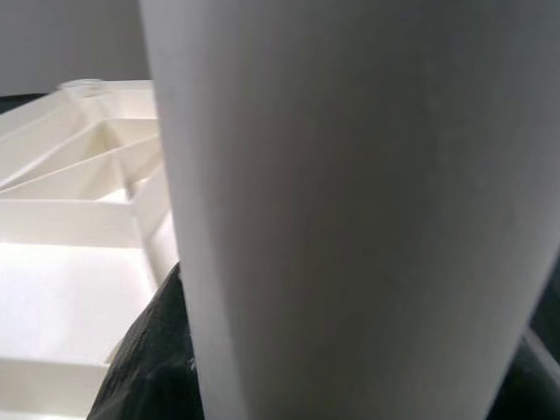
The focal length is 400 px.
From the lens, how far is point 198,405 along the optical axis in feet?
0.21

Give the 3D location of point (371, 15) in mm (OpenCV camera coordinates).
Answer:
(9, -19, 40)

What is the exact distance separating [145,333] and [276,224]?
0.03 m

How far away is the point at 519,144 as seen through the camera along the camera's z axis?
46mm

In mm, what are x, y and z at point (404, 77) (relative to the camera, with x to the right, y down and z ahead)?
(13, -14, 42)

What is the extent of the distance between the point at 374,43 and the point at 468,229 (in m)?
0.03

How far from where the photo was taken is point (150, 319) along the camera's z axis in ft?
0.20

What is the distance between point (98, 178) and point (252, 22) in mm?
253

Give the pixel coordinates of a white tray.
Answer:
(55, 219)

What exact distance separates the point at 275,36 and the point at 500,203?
3.3 cm

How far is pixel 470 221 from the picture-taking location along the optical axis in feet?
0.16

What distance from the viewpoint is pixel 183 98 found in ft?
0.16

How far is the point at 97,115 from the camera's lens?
35.9 centimetres

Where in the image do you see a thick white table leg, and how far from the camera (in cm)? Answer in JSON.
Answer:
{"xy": [352, 199], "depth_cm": 4.7}

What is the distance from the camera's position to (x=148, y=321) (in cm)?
6.2

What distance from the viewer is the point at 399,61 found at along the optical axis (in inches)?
1.63
